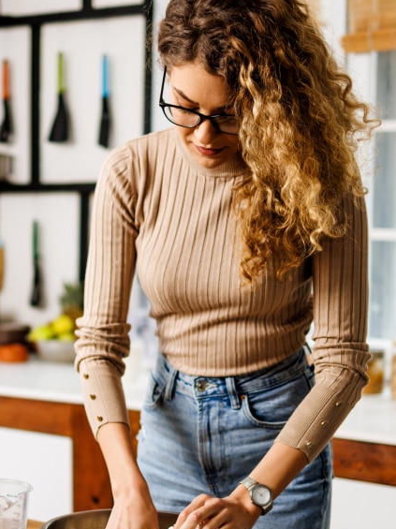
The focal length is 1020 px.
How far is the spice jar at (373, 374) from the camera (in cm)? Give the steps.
Edges: (379, 349), (372, 393)
True size ≈ 12.8 cm
Size in the image = sqrt((379 - 372)^2 + (393 - 349)^2) = 45 px
Distance from the camera = focal length * true size / size in the image = 1020 * 12.8 / 45 = 290.1 cm
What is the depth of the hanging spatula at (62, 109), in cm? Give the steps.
Edges: (63, 54), (53, 143)
True size ≈ 32.1 cm
Size in the image = sqrt((63 - 53)^2 + (143 - 54)^2) = 90 px
Distance from the camera = focal length * true size / size in the image = 1020 * 32.1 / 90 = 363.8 cm
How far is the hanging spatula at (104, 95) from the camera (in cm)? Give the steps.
Edges: (107, 56), (103, 148)
True size ≈ 31.9 cm
Size in the image = sqrt((107 - 103)^2 + (148 - 56)^2) = 92 px
Distance from the camera = focal length * true size / size in the image = 1020 * 31.9 / 92 = 353.7 cm
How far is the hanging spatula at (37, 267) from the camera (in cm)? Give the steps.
Edges: (37, 220), (37, 308)
True size ≈ 32.0 cm
Size in the image = 308 - 220 = 88 px
Distance from the camera = focal length * true size / size in the image = 1020 * 32.0 / 88 = 370.9 cm
